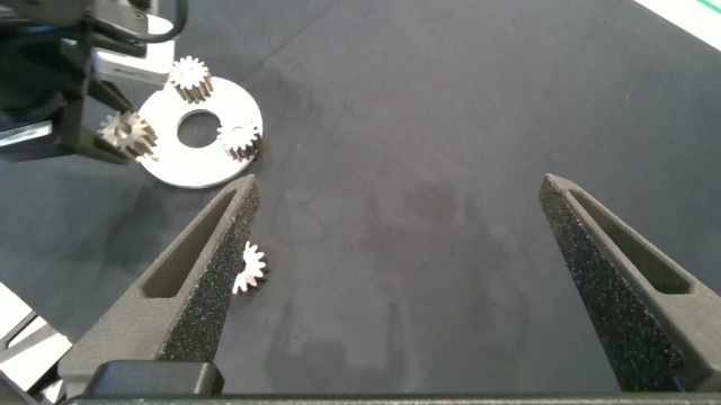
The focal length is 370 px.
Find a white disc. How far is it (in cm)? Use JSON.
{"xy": [192, 168], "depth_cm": 39.1}
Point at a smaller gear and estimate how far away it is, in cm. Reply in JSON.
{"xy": [251, 277], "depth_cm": 34.5}
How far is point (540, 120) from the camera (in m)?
0.463
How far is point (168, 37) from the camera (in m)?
0.263
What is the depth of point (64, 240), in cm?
36.4
